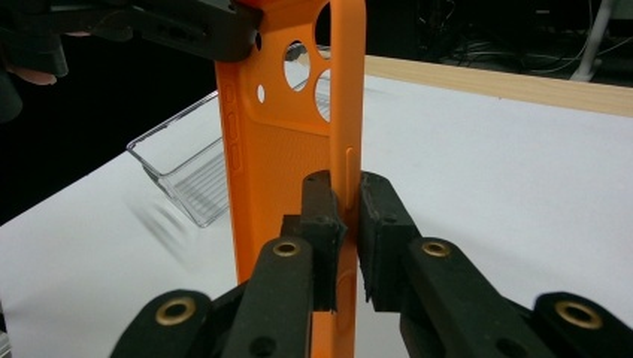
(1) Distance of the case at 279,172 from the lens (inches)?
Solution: 4.8 inches
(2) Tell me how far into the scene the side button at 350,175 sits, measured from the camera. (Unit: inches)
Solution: 3.3 inches
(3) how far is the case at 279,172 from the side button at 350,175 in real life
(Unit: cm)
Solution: 4.4 centimeters
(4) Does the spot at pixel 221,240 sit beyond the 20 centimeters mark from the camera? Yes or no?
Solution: yes
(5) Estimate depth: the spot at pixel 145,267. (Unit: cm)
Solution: 30.1 centimeters
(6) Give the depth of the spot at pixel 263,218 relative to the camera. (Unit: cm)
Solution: 14.9 centimeters
